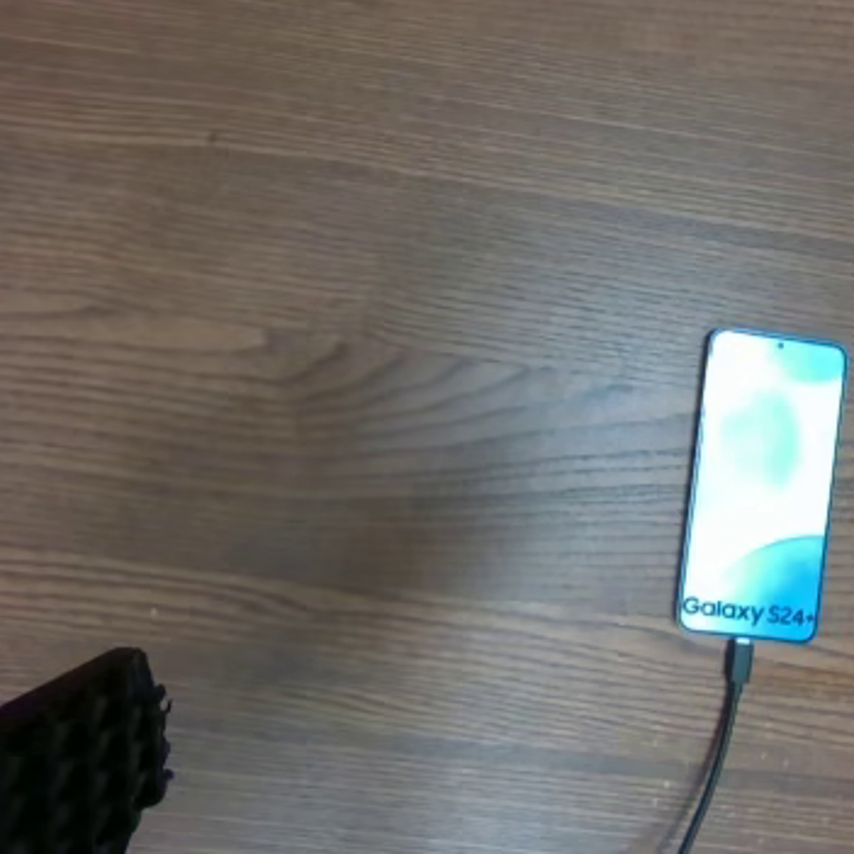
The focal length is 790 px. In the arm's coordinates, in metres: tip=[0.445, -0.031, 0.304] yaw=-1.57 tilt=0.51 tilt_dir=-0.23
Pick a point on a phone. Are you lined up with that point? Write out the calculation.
Phone: pixel (770, 419)
Going straight down, the gripper lands at: (461, 509)
Offset right in the image ≈ 0.158 m
Offset up in the image ≈ 0.047 m
Image right, in the arm's axes = (cos(yaw), sin(yaw)) = (cos(-1.57), sin(-1.57)) = (0.001, -1.000)
Image up, in the arm's axes = (-sin(yaw), cos(yaw)) = (1.000, 0.001)
Move = offset right * image right + offset up * image up = 0.158 * (0.001, -1.000) + 0.047 * (1.000, 0.001) = (0.047, -0.158) m
Target = tip + move = (0.445, -0.031) + (0.047, -0.158) = (0.492, -0.189) m
Length of the move = sqrt(0.047^2 + (-0.158)^2) = 0.165 m
Lined up (within 0.02 m)? 0.165 >= 0.02, so no
